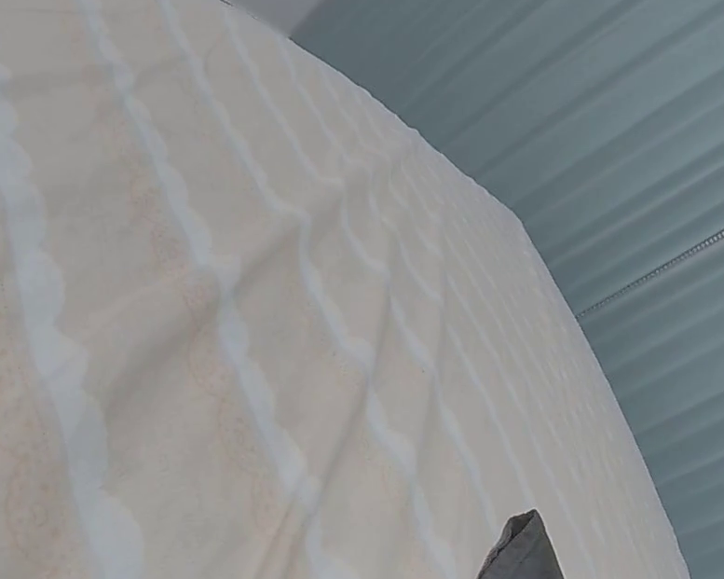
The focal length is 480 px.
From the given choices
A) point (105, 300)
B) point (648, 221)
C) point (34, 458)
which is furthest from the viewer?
point (648, 221)

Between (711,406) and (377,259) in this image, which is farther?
(711,406)

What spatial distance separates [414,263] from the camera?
0.410 meters

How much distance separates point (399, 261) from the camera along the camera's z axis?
0.382 meters

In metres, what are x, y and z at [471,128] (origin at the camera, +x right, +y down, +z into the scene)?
(0.391, -0.590, 1.783)

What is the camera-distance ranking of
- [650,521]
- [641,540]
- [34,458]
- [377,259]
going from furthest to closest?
[650,521]
[641,540]
[377,259]
[34,458]

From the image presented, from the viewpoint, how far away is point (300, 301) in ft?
0.797

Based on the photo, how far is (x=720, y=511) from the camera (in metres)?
1.218

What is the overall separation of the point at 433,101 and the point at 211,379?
74.94 inches

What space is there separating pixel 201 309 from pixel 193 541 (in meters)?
0.091

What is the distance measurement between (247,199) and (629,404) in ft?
4.916

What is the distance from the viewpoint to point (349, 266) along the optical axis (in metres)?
0.309

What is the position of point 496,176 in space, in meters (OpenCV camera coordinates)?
(0.461, -0.401, 1.712)

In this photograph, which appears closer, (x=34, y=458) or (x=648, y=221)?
(x=34, y=458)

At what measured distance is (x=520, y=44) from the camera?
1708mm

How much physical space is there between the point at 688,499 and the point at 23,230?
1727 mm

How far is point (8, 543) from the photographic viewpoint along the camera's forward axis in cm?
8.4

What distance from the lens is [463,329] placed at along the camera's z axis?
416 millimetres

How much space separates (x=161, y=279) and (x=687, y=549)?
1.746 m

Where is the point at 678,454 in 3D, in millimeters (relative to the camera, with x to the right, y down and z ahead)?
(1001, 449, 1307)

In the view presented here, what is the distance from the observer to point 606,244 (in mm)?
1498

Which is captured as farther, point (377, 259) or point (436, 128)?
point (436, 128)

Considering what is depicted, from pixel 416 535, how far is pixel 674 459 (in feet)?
4.951
